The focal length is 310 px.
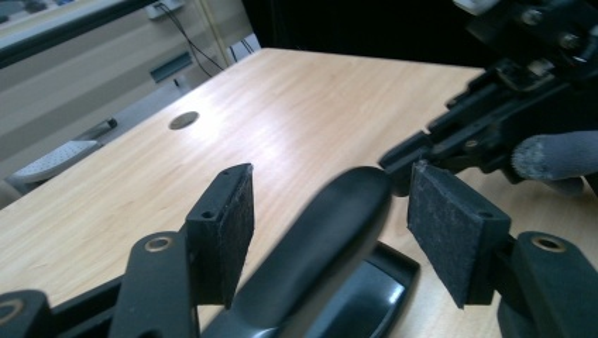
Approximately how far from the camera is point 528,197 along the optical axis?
0.769ft

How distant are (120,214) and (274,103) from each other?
0.24m

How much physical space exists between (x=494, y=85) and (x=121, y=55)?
1482 millimetres

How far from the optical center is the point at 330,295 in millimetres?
135

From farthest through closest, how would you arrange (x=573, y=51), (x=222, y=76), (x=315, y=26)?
1. (x=315, y=26)
2. (x=222, y=76)
3. (x=573, y=51)

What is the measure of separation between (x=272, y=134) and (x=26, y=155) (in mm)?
1317

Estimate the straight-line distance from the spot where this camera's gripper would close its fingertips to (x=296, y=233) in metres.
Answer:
0.04

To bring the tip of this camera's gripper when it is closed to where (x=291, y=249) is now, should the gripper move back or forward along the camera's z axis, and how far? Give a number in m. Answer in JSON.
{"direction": "forward", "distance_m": 0.025}

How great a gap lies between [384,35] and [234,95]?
100.2 cm

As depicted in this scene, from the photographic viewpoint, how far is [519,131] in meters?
0.17

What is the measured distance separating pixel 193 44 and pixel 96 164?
1.20 metres

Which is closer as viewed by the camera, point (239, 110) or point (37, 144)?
point (239, 110)

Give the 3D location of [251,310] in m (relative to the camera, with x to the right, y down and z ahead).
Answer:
(-0.019, 0.057, 0.123)

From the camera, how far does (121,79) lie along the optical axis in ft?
4.41

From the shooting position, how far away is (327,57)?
1.712ft

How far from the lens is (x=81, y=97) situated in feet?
4.16

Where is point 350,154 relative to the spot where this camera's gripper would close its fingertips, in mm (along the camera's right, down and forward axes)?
(44, -17, 212)

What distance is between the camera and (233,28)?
1580 mm

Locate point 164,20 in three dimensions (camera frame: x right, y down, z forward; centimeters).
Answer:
(-59.4, -65.2, 133.3)

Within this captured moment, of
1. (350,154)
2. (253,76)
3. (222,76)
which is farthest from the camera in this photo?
(222,76)

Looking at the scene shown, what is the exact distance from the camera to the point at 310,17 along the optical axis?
1421 millimetres

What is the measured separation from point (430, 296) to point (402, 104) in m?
0.23

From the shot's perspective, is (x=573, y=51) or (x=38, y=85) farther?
(x=38, y=85)

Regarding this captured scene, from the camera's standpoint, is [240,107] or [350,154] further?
[240,107]

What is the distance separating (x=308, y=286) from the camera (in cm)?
12.5

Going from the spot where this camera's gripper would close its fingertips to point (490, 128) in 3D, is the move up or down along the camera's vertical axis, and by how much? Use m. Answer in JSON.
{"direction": "up", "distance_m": 0.025}

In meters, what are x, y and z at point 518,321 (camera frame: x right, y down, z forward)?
(0.043, 0.030, 0.060)
